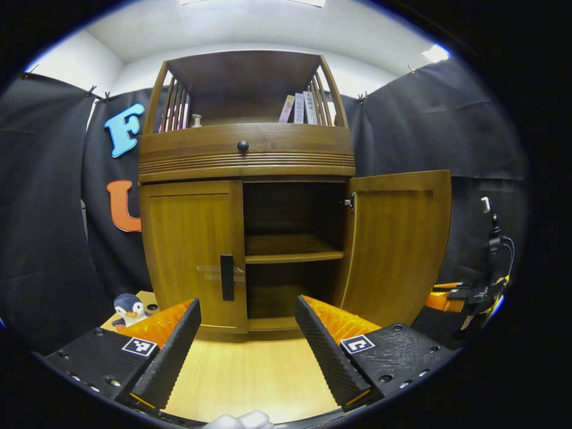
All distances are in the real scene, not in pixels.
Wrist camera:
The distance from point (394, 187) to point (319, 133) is 0.234 meters.
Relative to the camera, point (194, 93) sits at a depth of 0.616 meters.
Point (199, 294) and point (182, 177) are 0.347 meters apart.
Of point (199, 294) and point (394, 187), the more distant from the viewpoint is point (199, 294).
